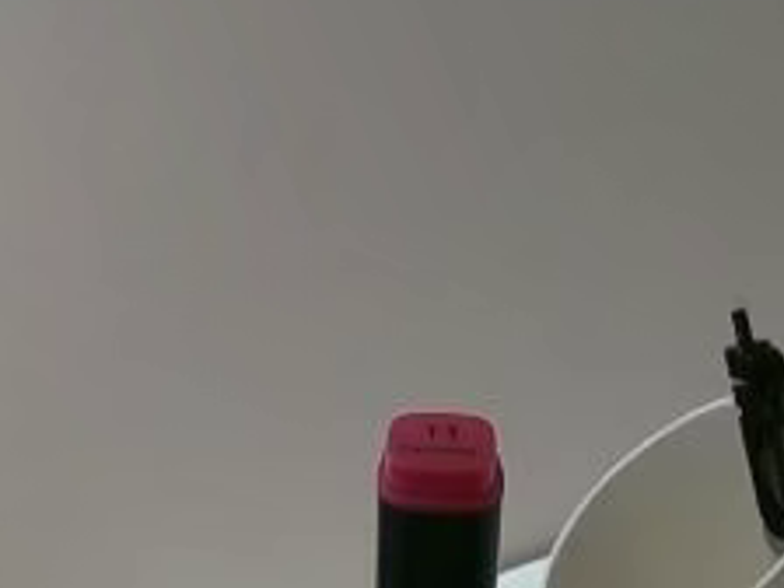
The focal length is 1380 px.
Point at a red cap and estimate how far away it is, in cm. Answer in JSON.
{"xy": [439, 474], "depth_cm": 14.9}
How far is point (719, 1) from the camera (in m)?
0.417
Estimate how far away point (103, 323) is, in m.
0.620
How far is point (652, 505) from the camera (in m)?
0.376
